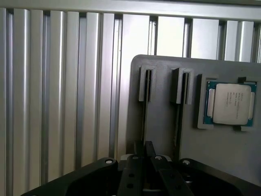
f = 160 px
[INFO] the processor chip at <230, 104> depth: 6.4 inches
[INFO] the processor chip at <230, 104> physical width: 2.0 inches
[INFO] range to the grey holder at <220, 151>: 7.1 inches
